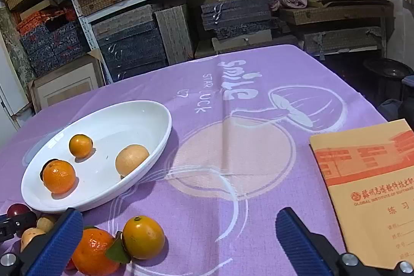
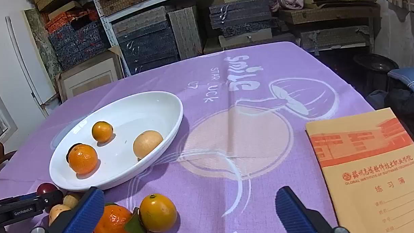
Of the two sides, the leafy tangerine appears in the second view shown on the left.
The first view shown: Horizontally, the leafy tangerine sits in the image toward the left.
